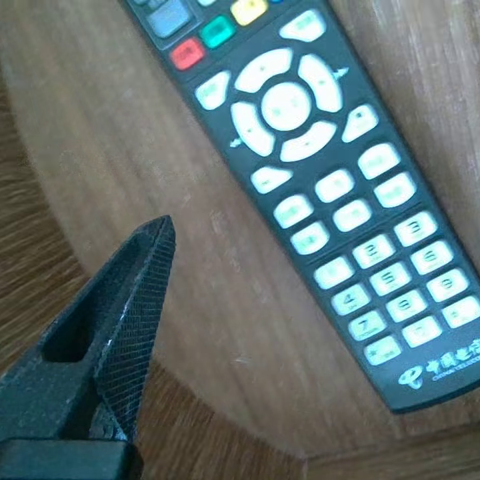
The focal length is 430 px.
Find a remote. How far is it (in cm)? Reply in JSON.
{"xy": [259, 61], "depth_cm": 12.0}
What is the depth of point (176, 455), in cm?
15.5
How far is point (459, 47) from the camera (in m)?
0.130
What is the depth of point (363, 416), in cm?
18.2
